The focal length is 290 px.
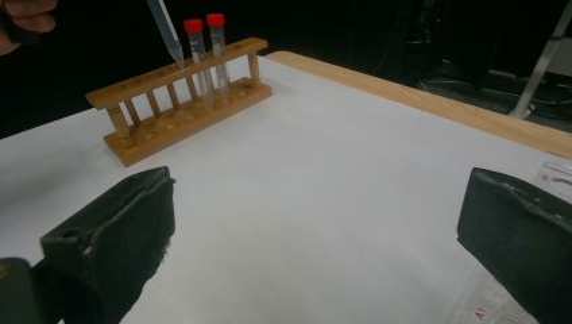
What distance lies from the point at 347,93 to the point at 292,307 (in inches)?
13.28

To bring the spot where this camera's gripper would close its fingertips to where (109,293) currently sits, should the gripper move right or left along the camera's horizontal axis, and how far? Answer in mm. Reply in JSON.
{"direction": "left", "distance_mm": 45}

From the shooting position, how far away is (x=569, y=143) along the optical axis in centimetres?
35.9

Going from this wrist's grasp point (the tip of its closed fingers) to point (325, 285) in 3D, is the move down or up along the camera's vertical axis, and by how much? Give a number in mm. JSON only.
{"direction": "down", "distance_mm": 87}

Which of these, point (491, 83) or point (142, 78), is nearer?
point (142, 78)

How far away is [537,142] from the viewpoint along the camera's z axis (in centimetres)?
36.5

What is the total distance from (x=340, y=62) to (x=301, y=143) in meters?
1.41

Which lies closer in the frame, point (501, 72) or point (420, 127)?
point (420, 127)

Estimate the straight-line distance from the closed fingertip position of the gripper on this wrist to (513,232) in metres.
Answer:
0.06

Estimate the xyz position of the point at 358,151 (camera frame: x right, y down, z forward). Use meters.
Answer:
(0.085, -0.011, 0.343)

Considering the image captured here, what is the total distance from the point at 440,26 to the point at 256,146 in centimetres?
195.3

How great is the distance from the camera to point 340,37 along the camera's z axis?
155.8 centimetres

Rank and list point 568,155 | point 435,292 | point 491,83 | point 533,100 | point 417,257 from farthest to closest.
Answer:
1. point 491,83
2. point 533,100
3. point 568,155
4. point 417,257
5. point 435,292

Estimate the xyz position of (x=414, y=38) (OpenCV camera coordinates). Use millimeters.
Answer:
(719, -684, 1623)

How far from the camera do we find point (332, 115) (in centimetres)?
41.0

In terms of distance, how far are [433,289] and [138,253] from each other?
0.21 meters

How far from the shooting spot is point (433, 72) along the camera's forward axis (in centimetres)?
192.9

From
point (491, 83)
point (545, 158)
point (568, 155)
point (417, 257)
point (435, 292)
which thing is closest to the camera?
point (435, 292)

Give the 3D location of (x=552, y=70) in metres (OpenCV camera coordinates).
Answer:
(1.177, -0.399, 1.286)

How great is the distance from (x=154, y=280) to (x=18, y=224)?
0.17m

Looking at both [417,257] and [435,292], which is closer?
[435,292]

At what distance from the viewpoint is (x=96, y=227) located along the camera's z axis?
5.8cm

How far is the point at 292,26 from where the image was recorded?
155.0 centimetres

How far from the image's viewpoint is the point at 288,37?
1.59 metres

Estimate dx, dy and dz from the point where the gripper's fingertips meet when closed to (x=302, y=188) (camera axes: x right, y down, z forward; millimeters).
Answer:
(9, 21, 190)

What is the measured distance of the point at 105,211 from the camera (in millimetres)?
63
